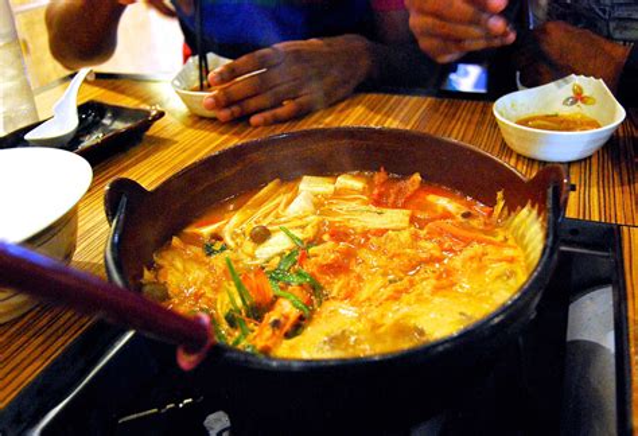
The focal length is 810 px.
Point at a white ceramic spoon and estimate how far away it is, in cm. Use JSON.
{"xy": [61, 117], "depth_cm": 87.2}
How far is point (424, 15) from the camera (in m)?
0.970
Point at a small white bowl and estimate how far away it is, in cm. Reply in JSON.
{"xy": [561, 105], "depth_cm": 83.7}
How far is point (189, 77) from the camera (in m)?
1.012
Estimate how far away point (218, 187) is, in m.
0.714
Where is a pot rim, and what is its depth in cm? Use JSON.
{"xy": [388, 357], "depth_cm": 45.2}
